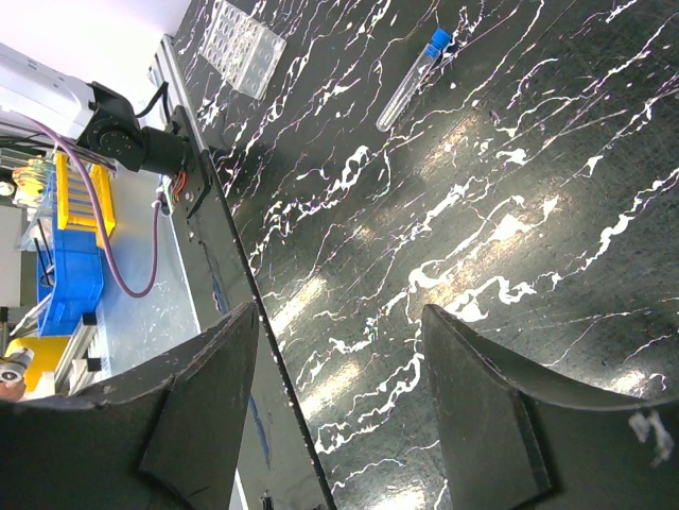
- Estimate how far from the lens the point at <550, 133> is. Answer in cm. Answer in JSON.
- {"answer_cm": 26.2}
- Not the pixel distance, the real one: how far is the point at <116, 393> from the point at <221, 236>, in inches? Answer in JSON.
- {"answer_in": 18.9}
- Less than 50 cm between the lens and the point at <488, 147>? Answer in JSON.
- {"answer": true}
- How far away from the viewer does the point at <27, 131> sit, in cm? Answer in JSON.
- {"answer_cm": 83.8}
